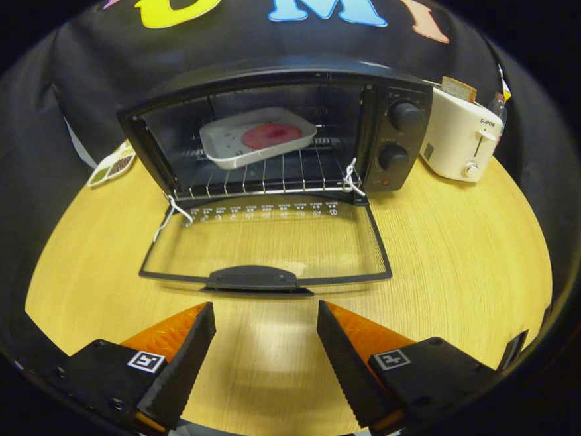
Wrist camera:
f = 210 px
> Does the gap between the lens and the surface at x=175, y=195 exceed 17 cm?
yes
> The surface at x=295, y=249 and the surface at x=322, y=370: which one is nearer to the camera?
The closer one is the surface at x=322, y=370.
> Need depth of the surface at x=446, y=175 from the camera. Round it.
31 cm.
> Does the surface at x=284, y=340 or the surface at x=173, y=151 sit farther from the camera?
The surface at x=173, y=151 is further away.
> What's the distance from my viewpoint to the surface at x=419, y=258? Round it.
23 cm or so.
